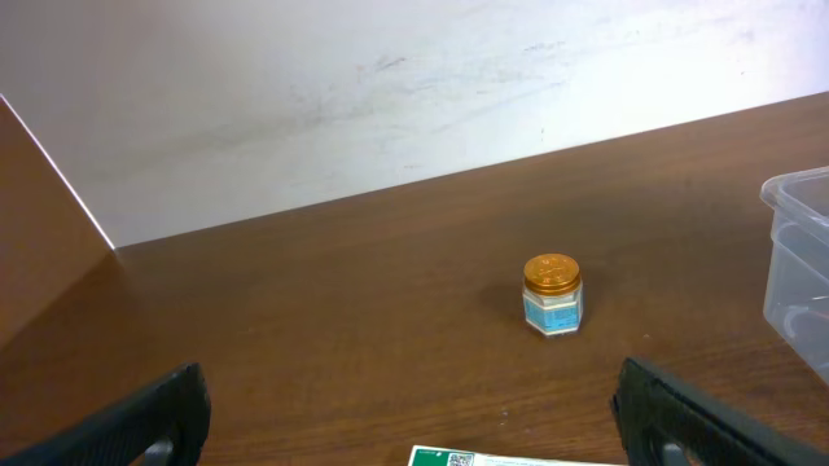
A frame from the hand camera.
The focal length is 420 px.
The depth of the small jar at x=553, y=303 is 300 millimeters.
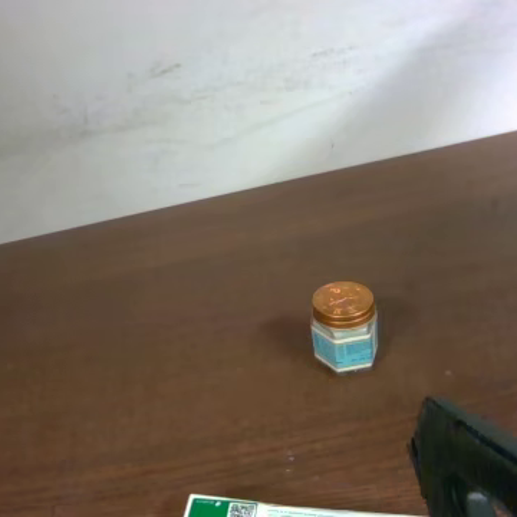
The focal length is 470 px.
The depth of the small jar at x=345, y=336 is 300 millimeters.
